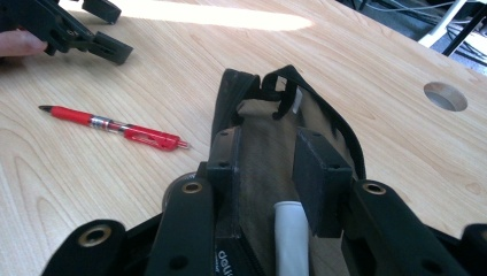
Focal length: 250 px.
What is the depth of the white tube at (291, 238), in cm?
17.6
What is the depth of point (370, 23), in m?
0.385
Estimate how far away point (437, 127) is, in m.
0.270
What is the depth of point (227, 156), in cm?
8.2
